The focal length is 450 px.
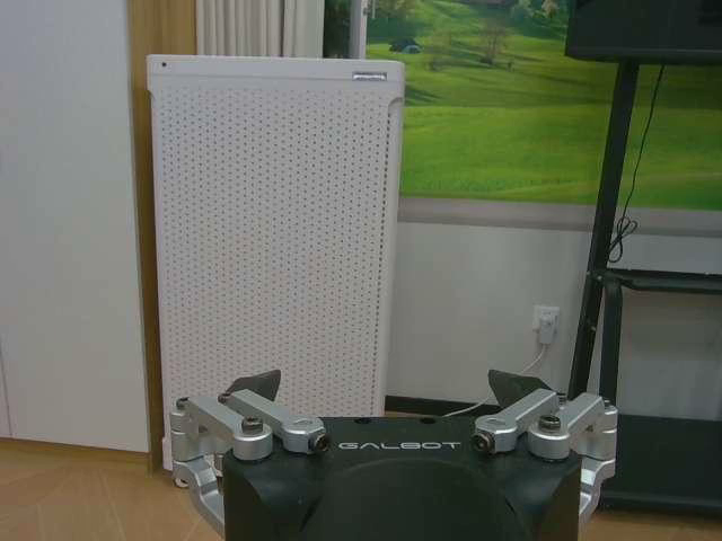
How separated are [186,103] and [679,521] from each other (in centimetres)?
157.2

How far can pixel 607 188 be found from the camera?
49.51 inches

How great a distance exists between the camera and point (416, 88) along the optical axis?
1.380m

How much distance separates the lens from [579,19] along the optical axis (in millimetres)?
1066

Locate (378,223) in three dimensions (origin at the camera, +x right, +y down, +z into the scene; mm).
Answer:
(33, -113, 968)

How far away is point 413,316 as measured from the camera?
1.540 m

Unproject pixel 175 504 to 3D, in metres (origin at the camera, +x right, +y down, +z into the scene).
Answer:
(-0.472, 0.576, 1.107)

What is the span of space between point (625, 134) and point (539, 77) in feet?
1.010

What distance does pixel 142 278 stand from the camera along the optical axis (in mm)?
1085

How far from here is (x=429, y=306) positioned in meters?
1.527

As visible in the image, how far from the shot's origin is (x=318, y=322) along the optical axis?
102.7 centimetres

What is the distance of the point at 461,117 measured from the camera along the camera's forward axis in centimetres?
138.5

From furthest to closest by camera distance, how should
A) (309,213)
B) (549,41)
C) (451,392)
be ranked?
(451,392) → (549,41) → (309,213)

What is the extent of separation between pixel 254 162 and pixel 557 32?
39.46 inches

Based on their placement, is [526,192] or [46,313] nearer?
[46,313]

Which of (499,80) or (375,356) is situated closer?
(375,356)

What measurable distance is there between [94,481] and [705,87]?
80.33 inches

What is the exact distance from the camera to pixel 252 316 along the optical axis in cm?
104.0

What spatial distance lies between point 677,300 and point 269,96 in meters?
1.392

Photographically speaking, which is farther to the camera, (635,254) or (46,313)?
(635,254)

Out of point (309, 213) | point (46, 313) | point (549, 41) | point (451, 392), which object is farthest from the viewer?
point (451, 392)

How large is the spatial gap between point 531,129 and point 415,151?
1.190 feet

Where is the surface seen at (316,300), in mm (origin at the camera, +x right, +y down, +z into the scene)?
(-106, 56, 1016)
